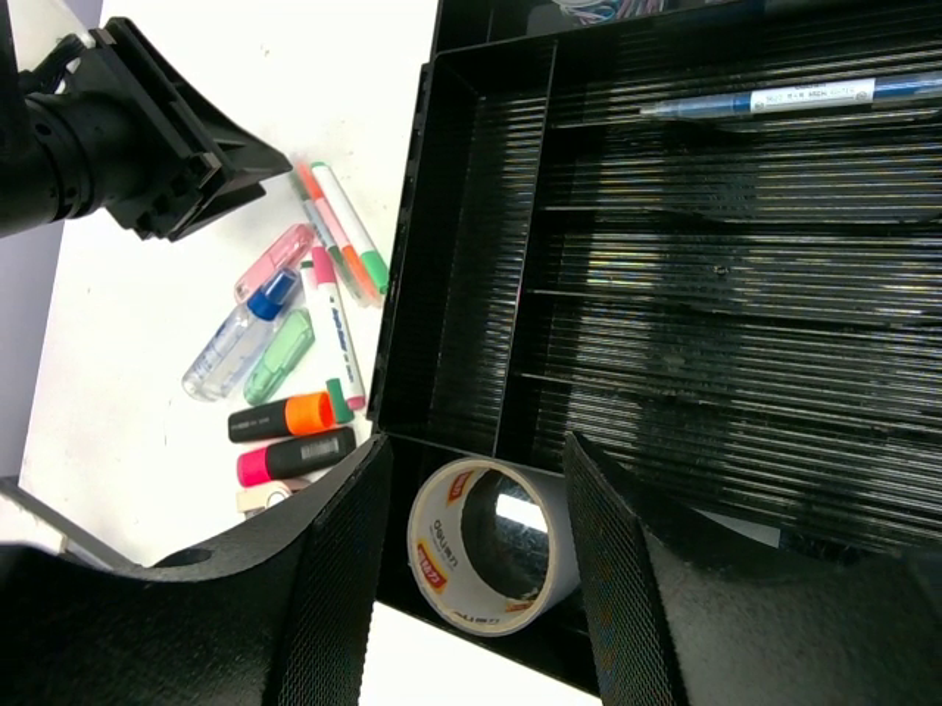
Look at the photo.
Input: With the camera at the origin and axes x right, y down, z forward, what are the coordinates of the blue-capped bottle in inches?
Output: (-7.1, -0.6, 16.9)
